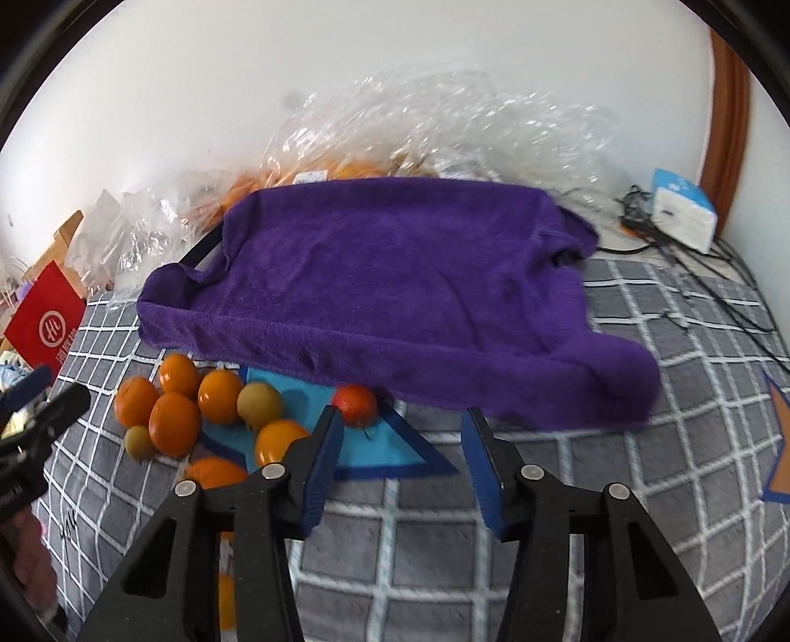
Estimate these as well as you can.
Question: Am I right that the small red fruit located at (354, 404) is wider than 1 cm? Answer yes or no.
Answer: Yes

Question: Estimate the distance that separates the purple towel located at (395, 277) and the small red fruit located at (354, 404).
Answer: 109 mm

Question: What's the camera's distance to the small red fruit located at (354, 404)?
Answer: 143 mm

